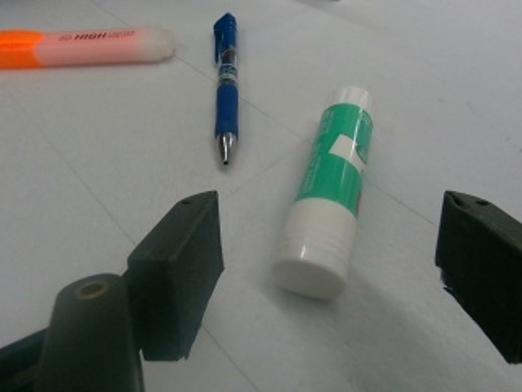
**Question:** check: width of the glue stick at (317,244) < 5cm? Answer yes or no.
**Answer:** yes

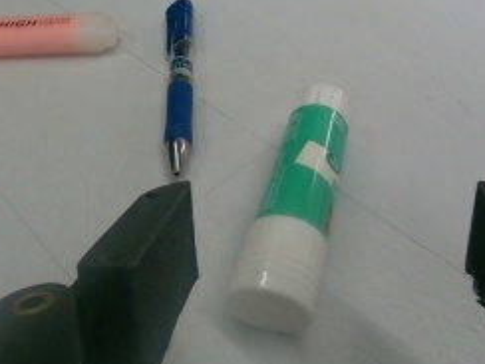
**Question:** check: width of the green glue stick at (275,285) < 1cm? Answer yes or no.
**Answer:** no

